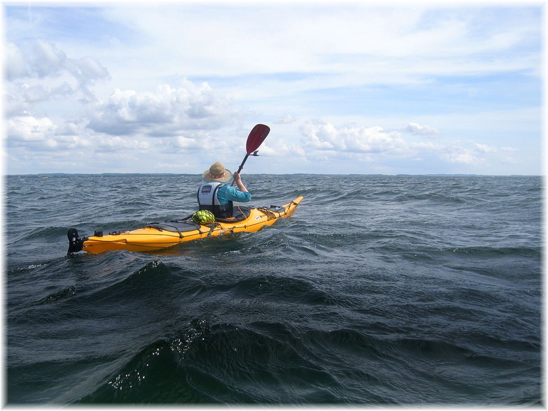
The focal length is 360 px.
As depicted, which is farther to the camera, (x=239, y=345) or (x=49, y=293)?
(x=49, y=293)

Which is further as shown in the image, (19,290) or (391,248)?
(391,248)

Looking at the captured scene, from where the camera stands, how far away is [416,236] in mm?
7938

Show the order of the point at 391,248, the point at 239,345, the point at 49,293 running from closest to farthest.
1. the point at 239,345
2. the point at 49,293
3. the point at 391,248

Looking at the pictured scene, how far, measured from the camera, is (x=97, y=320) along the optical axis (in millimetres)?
3879

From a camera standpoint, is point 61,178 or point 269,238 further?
point 61,178

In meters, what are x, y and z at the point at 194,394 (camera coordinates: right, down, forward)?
(-0.57, 1.35, 2.57)

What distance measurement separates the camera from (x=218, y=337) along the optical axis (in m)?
3.33

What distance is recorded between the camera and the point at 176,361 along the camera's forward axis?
2.92 metres

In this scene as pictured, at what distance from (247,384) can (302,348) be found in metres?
0.68

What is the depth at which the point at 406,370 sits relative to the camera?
2969 millimetres

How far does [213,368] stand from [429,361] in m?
1.84

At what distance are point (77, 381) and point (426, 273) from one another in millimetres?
4650

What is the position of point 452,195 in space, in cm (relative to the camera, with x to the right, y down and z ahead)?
(812, -45, 1639)

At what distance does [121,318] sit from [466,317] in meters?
3.75

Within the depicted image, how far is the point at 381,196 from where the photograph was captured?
17484 millimetres

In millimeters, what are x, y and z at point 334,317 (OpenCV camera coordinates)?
(641, 1191, 3850)

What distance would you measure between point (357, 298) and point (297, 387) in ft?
6.19

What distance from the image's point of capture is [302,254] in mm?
6609

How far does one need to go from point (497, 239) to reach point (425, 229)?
160 centimetres

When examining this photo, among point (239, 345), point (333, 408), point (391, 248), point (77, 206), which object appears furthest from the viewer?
point (77, 206)

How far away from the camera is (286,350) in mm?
3168

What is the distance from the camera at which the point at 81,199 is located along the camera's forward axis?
57.5 ft
